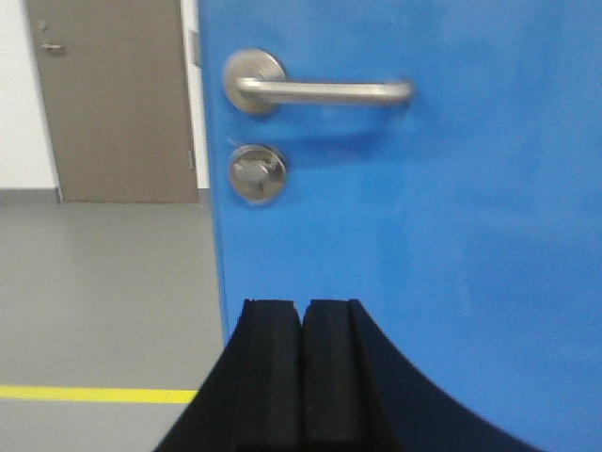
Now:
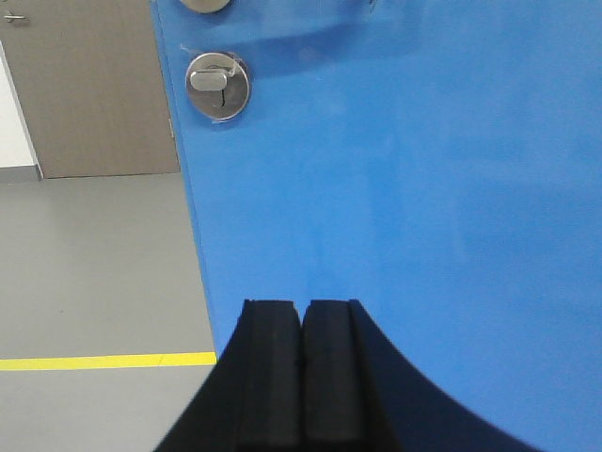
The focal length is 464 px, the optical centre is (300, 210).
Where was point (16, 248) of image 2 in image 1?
[32, 269]
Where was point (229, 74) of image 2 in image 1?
[268, 166]
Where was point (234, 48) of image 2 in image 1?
[274, 142]
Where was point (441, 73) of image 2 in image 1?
[460, 177]
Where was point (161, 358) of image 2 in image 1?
[165, 393]
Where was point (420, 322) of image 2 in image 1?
hidden
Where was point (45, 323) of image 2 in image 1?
[55, 348]
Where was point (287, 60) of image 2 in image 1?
[321, 156]
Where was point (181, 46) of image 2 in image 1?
[227, 138]
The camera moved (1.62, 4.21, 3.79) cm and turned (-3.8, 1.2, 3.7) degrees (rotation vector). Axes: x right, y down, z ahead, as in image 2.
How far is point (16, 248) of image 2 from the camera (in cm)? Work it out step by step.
Match in image 1: (32, 269)
Lens distortion: small
With the camera's turn undone = (32, 269) rotated by (3.8, -1.2, -3.7) degrees = (24, 256)
Disparity in x = 24 - 16 = 8 px, too small to triangulate
Estimated depth ~ 225.8 cm
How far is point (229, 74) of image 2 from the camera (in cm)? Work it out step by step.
Match in image 1: (268, 166)
Lens distortion: small
With the camera's turn undone = (268, 166) rotated by (3.8, -1.2, -3.7) degrees = (254, 137)
Disparity in y = 137 - 74 = 63 px
Pixels from centre = 137 - 210 = -73 px
Depth = (focal length * move down - pixels from centre * move ahead) / disparity = (464 * 4.21 - (-73) * 3.79) / 63 = (1953.44 - (-276.67)) / 63 = 2230.11 / 63 = 35.4 cm
